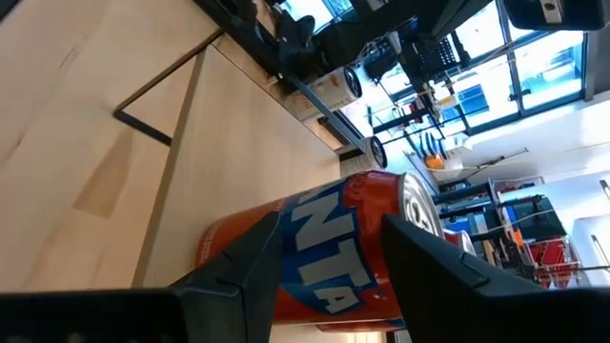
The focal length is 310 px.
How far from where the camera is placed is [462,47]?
2297 mm

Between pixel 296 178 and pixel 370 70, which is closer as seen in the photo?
pixel 296 178

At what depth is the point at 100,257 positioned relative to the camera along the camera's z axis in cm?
26.3

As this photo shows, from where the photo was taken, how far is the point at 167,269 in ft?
0.53

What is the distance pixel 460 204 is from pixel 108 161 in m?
4.81

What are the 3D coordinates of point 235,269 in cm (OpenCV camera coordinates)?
(-1.6, 2.1, 6.5)

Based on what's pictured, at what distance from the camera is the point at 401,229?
0.295ft

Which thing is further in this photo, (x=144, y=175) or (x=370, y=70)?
(x=370, y=70)

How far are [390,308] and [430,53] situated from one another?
2.61 m

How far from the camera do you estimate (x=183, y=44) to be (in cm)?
42.0

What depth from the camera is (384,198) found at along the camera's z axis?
117 millimetres

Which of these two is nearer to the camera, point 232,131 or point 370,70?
point 232,131

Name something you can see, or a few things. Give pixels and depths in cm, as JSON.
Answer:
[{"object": "orange can", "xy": [323, 272], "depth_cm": 12.3}]

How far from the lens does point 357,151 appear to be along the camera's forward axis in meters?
0.37

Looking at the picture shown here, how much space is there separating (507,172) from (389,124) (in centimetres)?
328.2

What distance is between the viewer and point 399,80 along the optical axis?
397.4 cm

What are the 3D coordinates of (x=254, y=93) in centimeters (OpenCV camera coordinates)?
(-5.0, -6.8, 27.0)

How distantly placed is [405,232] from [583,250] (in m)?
5.67
